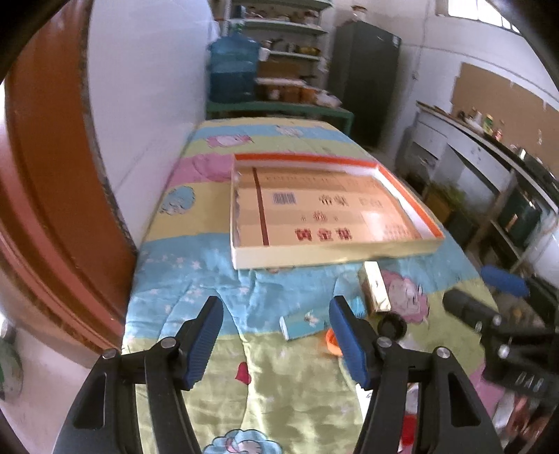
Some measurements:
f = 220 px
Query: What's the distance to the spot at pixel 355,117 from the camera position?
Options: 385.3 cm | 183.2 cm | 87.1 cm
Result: 183.2 cm
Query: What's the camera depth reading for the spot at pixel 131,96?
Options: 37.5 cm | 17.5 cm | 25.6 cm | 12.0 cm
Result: 17.5 cm
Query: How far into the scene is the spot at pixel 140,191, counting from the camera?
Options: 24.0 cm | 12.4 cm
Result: 24.0 cm
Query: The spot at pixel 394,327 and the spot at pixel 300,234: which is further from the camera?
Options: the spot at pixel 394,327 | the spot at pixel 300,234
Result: the spot at pixel 300,234
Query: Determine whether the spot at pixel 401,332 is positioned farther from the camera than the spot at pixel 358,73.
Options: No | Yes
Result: No
